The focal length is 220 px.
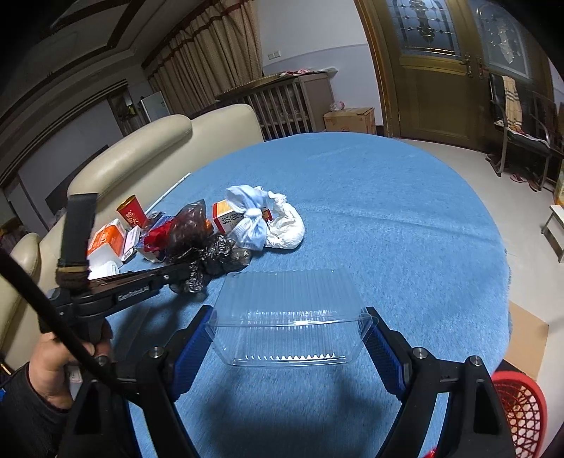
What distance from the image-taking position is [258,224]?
25.8 cm

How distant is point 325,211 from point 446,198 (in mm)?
199

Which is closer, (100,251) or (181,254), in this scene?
(181,254)

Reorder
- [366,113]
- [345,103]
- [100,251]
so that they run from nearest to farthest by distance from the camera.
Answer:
[100,251], [366,113], [345,103]

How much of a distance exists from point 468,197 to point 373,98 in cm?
235.6

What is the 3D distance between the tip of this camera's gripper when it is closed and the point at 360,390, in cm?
9.7

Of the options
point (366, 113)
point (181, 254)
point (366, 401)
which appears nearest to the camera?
point (366, 401)

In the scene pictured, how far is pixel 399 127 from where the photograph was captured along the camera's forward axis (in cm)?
195.3

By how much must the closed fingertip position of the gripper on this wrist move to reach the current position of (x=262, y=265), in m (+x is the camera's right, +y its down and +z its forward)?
(-0.029, -0.014, 0.138)

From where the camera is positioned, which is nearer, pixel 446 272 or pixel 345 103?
pixel 446 272

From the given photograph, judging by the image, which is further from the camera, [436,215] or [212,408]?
[436,215]

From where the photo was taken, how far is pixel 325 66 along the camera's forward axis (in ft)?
5.918

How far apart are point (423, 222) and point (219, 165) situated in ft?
2.028

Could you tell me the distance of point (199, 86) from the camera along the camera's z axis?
2713mm

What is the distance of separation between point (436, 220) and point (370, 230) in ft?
0.322

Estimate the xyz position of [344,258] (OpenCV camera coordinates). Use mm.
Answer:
(68, 13, 240)

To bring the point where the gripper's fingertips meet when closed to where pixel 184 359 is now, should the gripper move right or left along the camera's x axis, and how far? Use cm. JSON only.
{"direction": "left", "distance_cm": 4.0}

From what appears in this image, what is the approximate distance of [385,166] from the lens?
1.209 feet

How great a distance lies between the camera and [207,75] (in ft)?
8.170

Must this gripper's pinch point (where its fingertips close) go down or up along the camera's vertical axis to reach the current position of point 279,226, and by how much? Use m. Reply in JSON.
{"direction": "up", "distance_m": 0.062}

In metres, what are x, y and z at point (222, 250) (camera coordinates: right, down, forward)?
(-0.074, 0.004, 0.250)

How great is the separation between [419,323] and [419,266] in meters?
0.067

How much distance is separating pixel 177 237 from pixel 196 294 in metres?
0.079

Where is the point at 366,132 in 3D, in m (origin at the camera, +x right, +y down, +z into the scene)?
(0.800, -1.133, 1.816)

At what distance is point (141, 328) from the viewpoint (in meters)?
0.241

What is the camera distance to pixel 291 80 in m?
1.563

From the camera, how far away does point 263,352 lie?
12.5cm
